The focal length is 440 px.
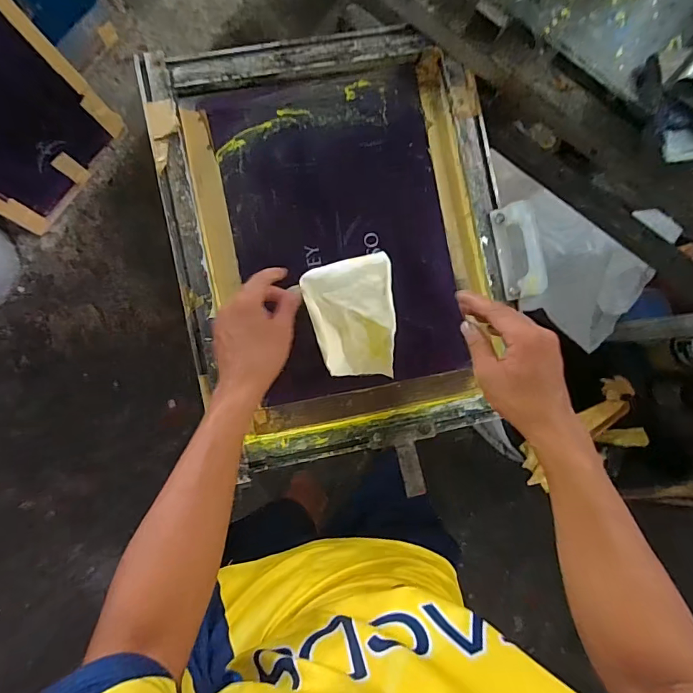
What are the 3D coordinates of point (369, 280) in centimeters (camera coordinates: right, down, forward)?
(2.8, -7.9, 52.9)

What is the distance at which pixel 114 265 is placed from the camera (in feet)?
4.230

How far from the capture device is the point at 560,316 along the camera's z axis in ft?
2.761

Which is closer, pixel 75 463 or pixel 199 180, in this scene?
pixel 199 180

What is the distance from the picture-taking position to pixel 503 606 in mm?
1290

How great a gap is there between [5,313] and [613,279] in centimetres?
151.1

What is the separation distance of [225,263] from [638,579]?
0.535 meters

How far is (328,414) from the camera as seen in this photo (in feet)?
1.930

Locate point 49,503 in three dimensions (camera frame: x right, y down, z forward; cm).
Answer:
(-85.9, 45.4, 126.8)

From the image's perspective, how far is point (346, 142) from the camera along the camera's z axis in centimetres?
59.4

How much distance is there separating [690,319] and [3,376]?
1.662m

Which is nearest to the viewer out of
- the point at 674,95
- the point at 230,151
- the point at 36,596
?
the point at 674,95

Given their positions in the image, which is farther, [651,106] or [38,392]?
[38,392]

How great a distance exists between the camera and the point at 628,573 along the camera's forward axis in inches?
13.78

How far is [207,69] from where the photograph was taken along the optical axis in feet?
1.813

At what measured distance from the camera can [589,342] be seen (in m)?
0.836

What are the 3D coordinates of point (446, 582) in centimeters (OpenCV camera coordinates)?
(12.4, 29.3, 54.6)

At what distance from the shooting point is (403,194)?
0.598 metres

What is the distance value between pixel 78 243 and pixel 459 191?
3.734 feet

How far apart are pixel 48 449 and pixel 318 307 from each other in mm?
1171

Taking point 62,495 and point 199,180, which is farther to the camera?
point 62,495

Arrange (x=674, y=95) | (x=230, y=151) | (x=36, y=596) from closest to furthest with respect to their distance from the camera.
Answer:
(x=674, y=95) < (x=230, y=151) < (x=36, y=596)

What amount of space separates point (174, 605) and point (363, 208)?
48.8cm
